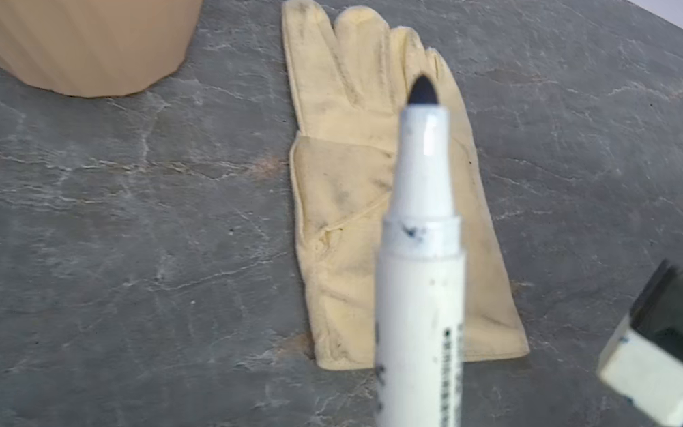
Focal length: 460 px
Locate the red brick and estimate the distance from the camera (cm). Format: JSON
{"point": null, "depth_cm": null}
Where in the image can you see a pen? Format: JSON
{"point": [420, 359]}
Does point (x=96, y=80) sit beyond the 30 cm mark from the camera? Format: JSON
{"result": false}
